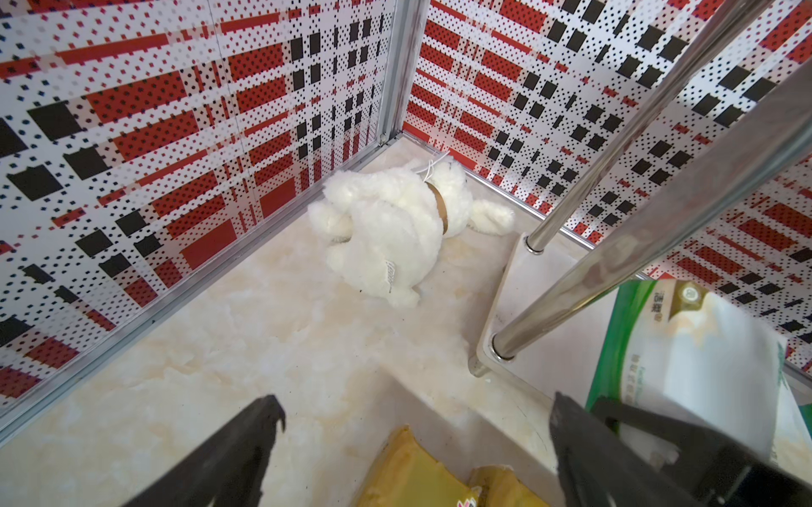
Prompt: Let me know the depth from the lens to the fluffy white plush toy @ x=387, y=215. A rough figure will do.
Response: That's 11 inches.

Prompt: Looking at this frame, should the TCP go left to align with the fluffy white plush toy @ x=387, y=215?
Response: yep

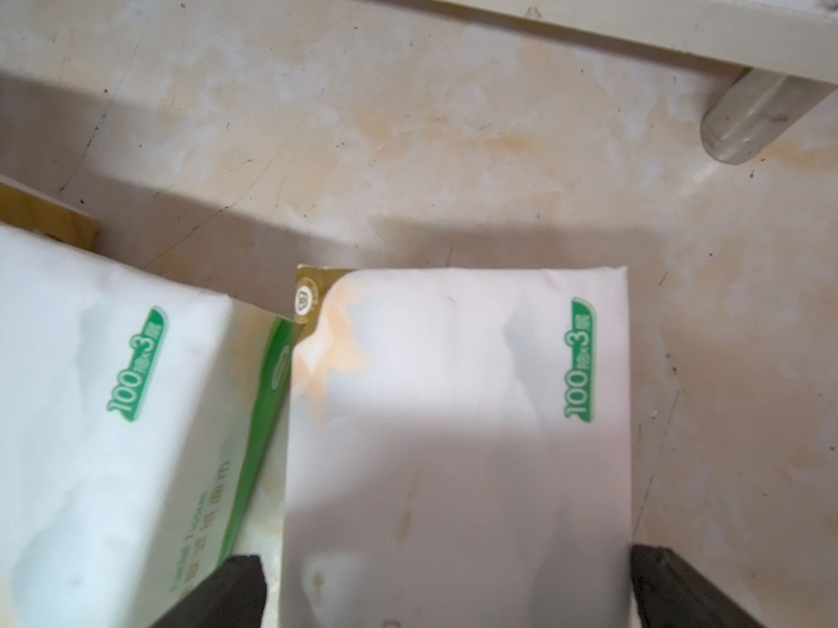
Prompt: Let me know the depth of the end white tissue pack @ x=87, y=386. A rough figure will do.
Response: That's 4 inches.

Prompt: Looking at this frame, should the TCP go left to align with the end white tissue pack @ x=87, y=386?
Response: yep

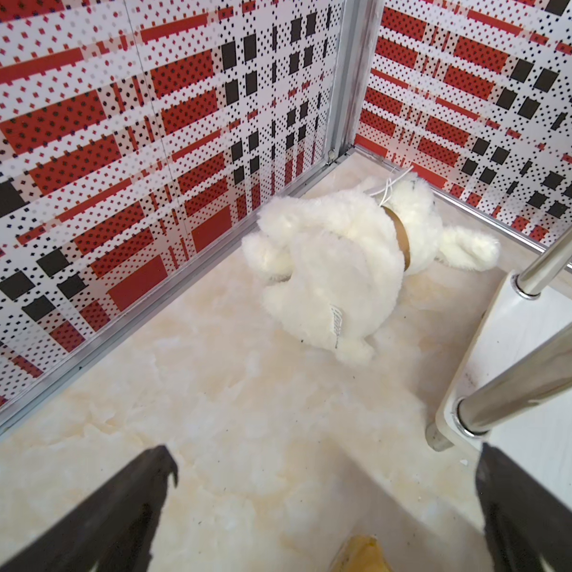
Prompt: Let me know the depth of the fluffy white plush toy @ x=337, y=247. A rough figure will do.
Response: That's 11 inches.

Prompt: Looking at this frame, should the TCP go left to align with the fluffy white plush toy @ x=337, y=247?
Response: nope

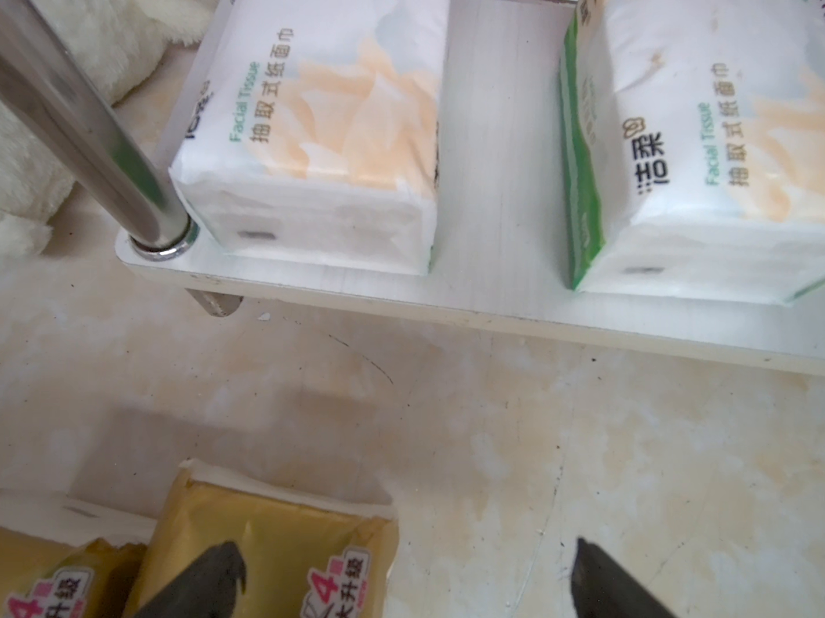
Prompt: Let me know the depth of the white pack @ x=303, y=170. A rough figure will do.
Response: That's 5 inches.

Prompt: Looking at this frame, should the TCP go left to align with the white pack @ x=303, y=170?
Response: yep

